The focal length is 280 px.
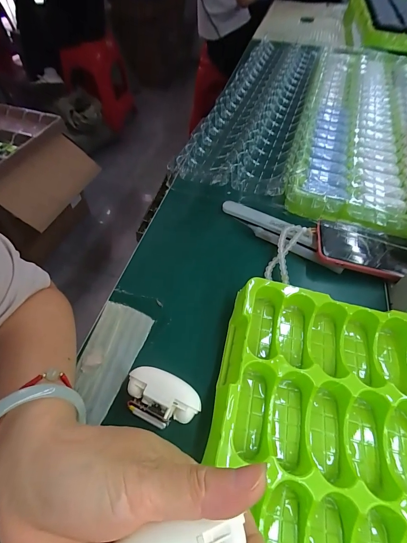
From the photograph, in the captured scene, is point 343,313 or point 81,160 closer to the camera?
point 343,313

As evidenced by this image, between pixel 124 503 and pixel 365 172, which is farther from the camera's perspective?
pixel 365 172

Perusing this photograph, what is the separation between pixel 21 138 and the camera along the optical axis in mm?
1046

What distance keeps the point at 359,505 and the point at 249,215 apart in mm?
309

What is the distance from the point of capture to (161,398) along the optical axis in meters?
0.230

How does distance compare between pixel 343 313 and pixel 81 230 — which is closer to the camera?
pixel 343 313

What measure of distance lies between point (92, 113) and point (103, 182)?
15.15 inches

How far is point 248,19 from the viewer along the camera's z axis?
58.96 inches

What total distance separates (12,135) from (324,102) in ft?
3.597

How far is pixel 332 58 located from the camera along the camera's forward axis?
0.682m

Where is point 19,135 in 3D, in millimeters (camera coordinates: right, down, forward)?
(-678, -502, 1047)

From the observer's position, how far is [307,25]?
0.975 metres

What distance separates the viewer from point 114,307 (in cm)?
30.5

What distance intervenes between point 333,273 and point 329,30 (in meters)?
1.079

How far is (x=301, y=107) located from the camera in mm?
530

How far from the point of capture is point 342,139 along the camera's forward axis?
1.527 feet

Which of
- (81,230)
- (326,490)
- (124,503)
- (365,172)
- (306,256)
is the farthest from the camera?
(81,230)

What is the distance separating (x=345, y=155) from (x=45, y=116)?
3.939 ft

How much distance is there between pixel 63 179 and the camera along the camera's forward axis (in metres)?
1.187

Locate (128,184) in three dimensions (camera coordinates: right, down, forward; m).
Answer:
(-0.454, -0.530, 1.729)

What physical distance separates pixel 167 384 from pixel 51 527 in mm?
123

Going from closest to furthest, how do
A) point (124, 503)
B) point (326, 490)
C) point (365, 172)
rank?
1. point (124, 503)
2. point (326, 490)
3. point (365, 172)

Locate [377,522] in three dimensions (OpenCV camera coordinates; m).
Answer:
(0.125, 0.181, 0.206)
